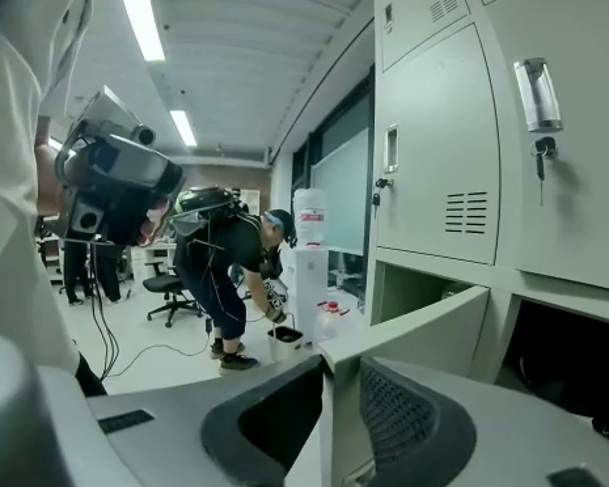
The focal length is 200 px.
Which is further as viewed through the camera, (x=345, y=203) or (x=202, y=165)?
(x=202, y=165)

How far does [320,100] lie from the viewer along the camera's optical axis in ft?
7.640

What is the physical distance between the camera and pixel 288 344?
1.317 metres

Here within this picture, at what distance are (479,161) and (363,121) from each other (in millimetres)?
2138

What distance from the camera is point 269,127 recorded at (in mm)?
3584

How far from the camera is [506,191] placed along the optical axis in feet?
0.561

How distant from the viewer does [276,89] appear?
245.6cm

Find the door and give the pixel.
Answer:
(428, 333)

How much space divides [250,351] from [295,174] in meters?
3.486

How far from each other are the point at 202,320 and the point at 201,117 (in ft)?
10.402

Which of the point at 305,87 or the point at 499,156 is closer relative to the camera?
the point at 499,156

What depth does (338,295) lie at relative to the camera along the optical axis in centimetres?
184.2

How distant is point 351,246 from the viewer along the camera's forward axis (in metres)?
2.033

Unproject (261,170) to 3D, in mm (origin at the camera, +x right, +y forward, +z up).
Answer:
(-1082, 4802, 1776)

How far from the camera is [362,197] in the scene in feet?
6.078

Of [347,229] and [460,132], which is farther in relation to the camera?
[347,229]

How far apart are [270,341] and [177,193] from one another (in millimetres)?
1485

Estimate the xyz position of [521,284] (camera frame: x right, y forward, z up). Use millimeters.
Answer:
(259, 147, -45)
